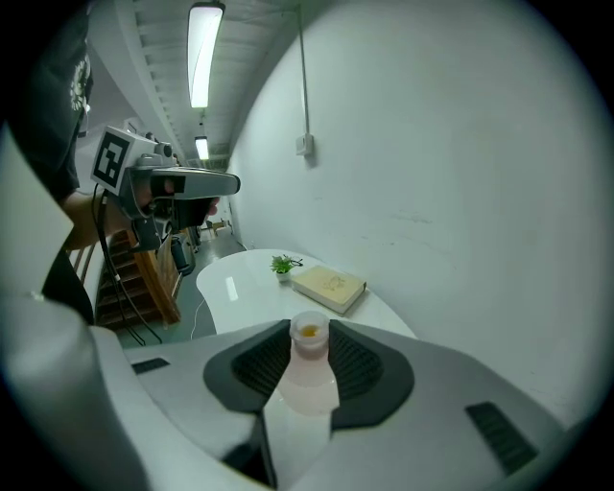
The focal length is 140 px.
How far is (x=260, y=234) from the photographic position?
1695 mm

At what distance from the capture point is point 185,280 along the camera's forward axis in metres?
2.043

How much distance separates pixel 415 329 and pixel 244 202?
2.481 meters

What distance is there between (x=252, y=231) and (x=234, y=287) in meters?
1.608

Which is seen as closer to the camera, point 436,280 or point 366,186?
point 436,280

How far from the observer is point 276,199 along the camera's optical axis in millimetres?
1071

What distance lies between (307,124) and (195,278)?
2.742 m

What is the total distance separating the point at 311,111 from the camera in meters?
0.543

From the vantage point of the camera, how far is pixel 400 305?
1.377 ft

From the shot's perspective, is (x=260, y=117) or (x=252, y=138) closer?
(x=260, y=117)

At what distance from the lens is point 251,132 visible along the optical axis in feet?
4.203

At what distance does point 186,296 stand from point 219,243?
2.859 metres

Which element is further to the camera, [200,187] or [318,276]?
[318,276]

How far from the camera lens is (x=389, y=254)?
0.431 m

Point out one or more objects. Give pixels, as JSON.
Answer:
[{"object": "small container", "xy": [309, 333]}]

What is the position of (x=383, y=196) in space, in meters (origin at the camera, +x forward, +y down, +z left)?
(0.404, -0.156, -0.231)

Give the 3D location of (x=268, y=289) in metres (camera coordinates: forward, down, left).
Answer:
(0.553, 0.169, 0.159)

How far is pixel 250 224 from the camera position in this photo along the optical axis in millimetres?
2066
